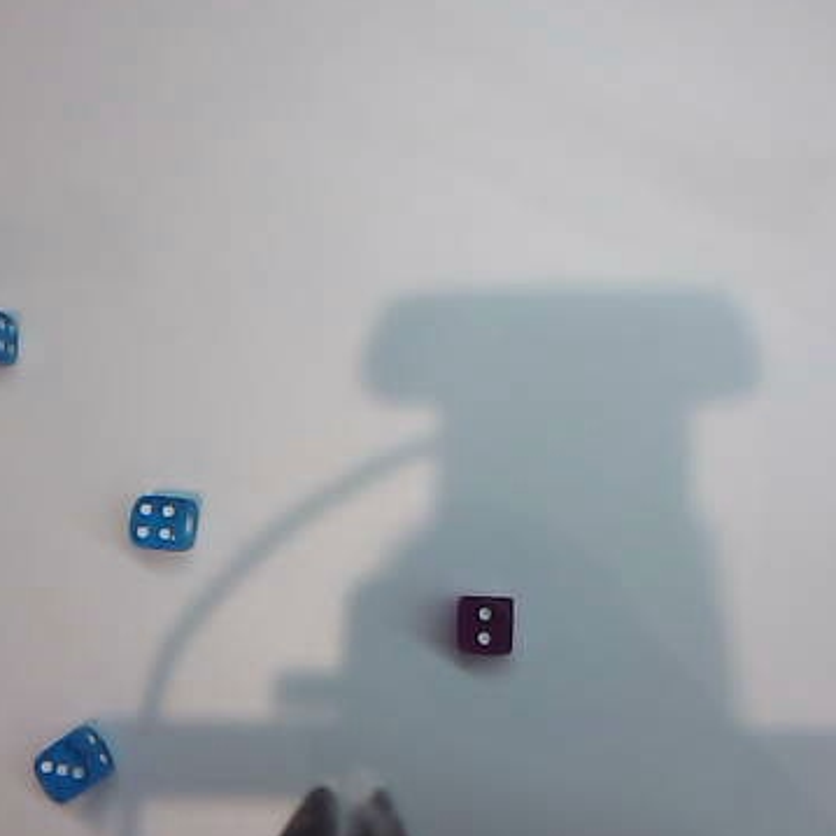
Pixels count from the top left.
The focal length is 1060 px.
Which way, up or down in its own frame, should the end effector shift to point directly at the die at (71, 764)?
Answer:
down
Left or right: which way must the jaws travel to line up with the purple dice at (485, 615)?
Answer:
right
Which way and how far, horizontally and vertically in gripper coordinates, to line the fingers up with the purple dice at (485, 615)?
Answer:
right by 1.4 cm, down by 7.4 cm
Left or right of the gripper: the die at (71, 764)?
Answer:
left
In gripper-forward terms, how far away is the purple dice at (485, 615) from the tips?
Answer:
9.9 cm
